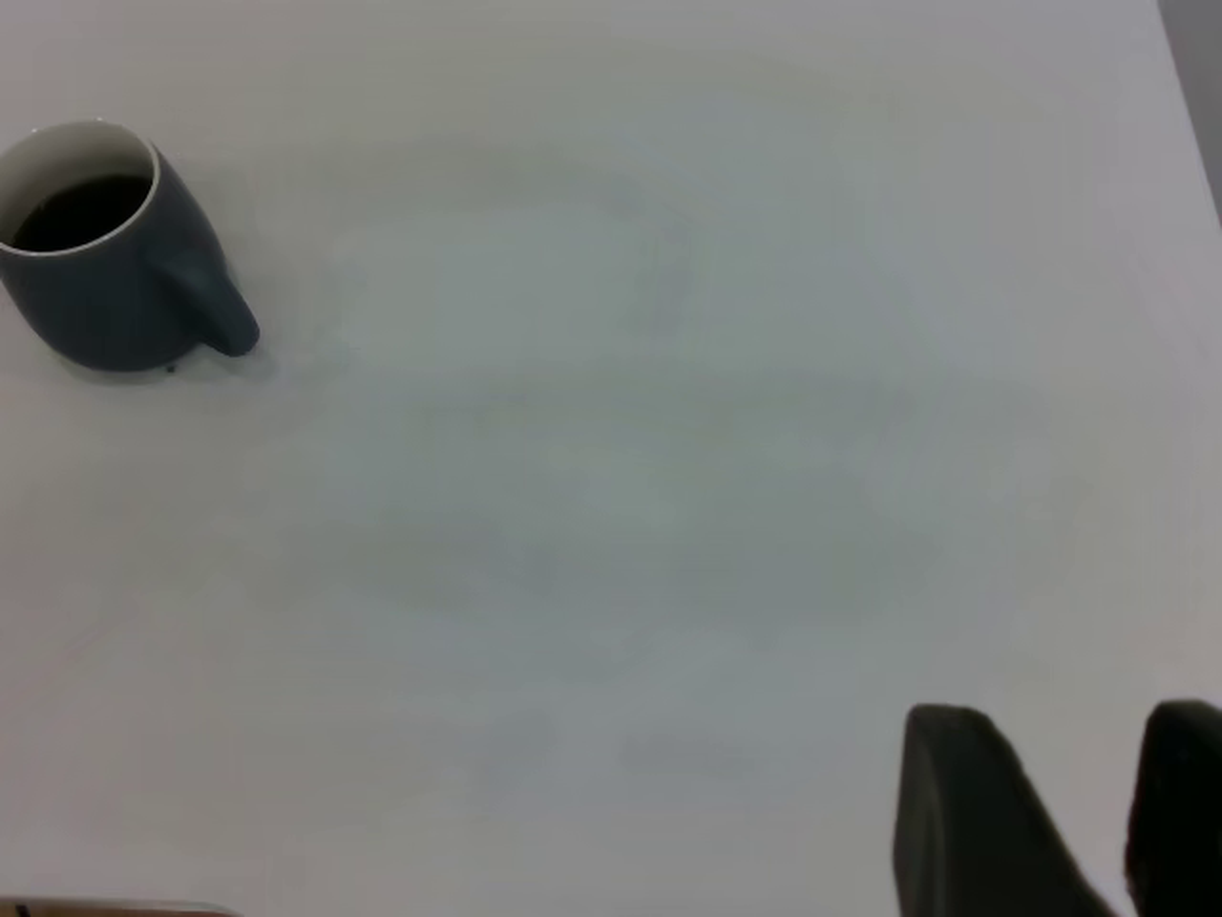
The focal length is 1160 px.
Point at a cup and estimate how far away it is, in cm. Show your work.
Location: (105, 287)
Edge pixels: (48, 128), (159, 365)
Size in the image = √((159 - 48)² + (365 - 128)²) = 262 px
Real size ≈ 11.2 cm
Depth = focal length · real size / size in the image = 1160 · 11.2 / 262 = 49.6 cm
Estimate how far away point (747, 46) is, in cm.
64.2
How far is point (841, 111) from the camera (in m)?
0.620
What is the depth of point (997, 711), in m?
0.469
